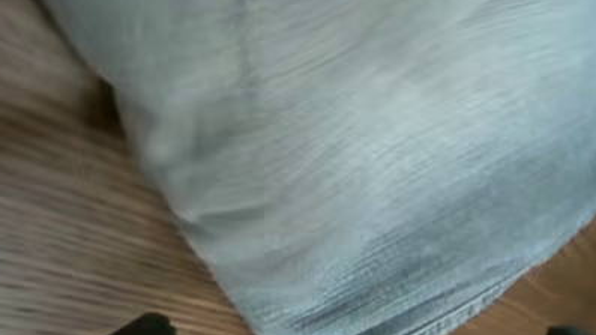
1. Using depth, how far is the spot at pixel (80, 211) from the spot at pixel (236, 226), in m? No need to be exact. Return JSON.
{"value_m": 0.04}
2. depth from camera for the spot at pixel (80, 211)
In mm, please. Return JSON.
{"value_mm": 132}
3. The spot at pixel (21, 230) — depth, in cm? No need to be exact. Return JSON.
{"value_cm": 13}
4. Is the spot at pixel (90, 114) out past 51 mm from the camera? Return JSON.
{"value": true}
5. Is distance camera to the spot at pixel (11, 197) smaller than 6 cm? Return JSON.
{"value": false}
